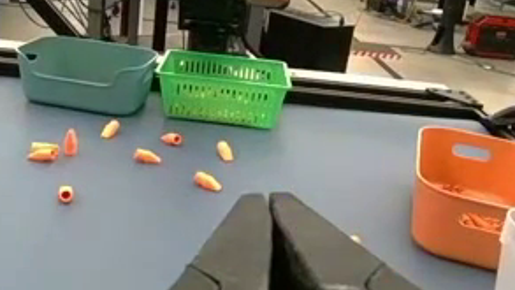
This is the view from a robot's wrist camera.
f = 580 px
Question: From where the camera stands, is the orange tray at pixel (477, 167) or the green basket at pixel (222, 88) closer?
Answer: the orange tray

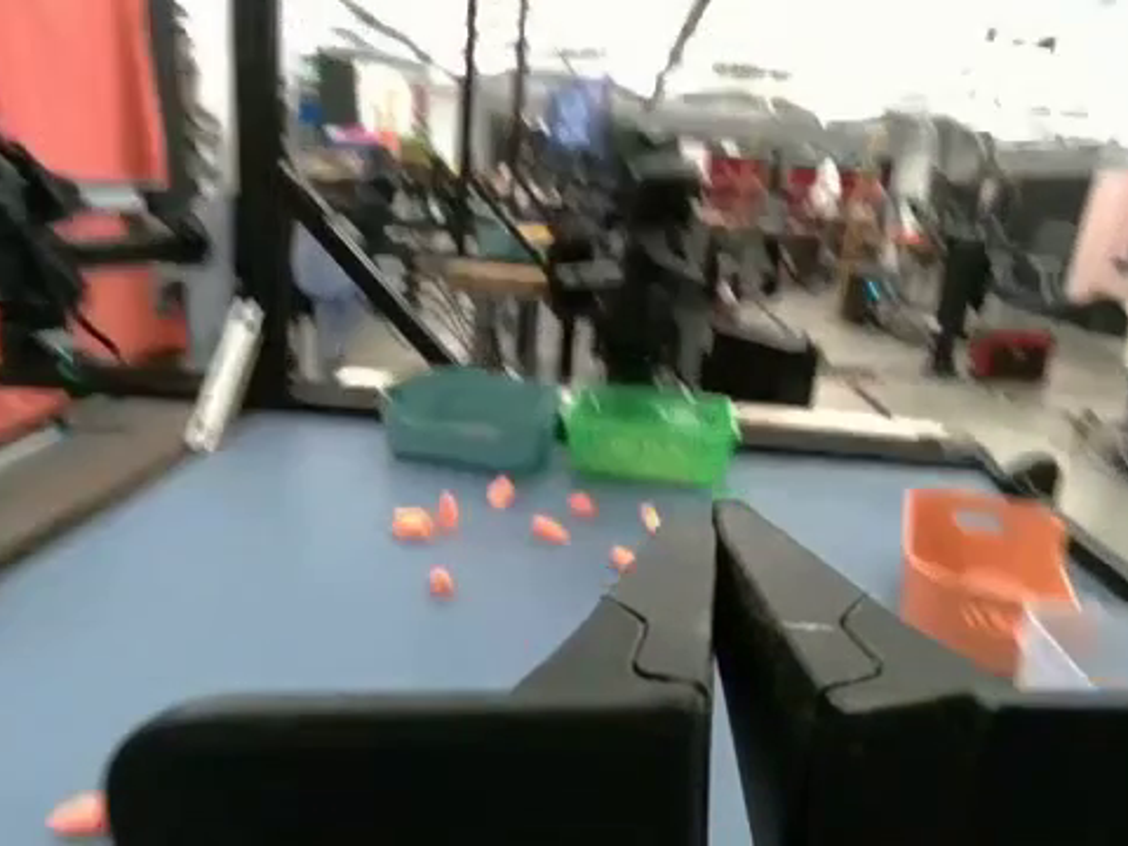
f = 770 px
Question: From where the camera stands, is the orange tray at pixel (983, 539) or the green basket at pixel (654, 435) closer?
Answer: the orange tray

